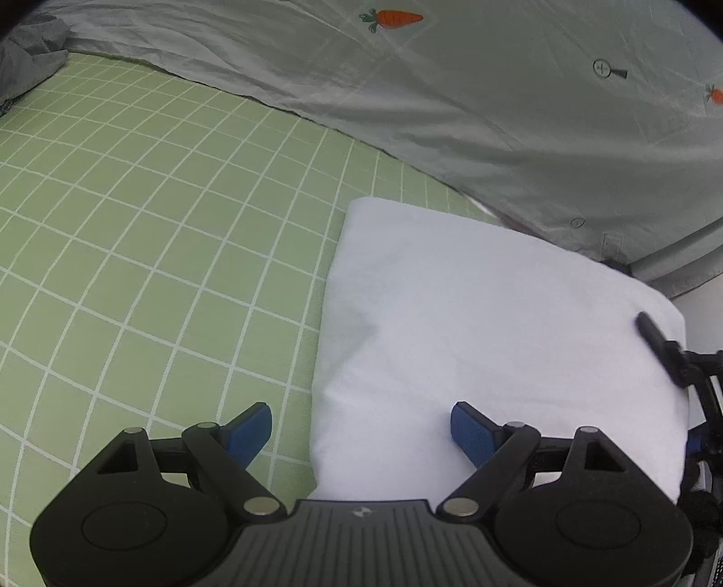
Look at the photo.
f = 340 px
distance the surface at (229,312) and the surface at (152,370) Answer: 6.6 cm.
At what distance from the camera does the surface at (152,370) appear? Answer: 17.2 cm.
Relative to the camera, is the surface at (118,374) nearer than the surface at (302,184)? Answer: Yes.
